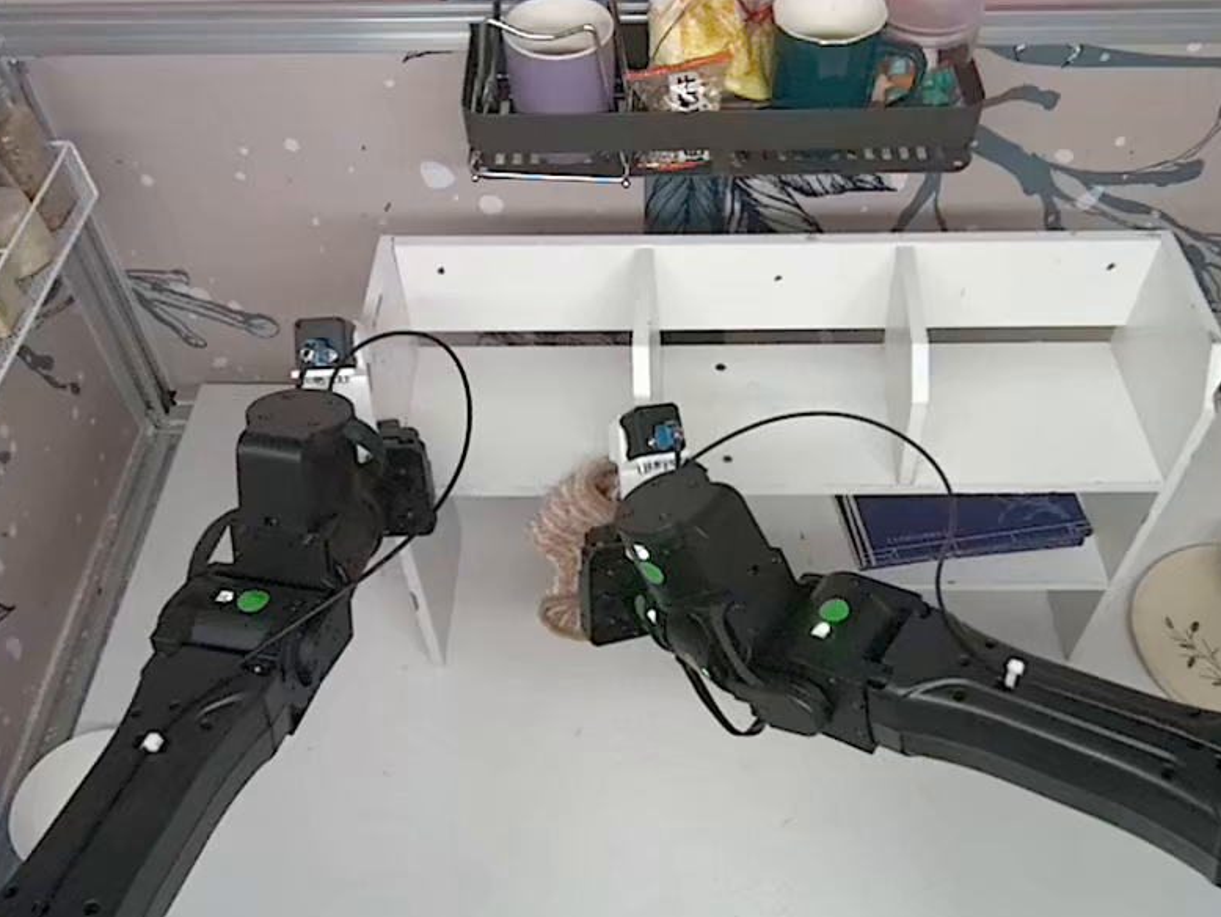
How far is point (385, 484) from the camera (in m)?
0.718
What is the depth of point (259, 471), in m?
0.588
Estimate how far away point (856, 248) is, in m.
0.829
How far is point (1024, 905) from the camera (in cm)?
88.3
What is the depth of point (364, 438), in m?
0.619
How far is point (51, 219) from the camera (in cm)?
89.0
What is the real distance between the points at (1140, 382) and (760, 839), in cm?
46.6
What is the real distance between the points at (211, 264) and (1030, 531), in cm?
83.4
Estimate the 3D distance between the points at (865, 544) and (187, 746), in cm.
56.8
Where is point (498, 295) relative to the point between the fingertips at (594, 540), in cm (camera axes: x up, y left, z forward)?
18.3, 7.5, 5.8
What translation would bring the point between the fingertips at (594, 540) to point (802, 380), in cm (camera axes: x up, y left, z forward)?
12.1, -16.0, 8.8
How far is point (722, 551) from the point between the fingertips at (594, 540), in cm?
23.4
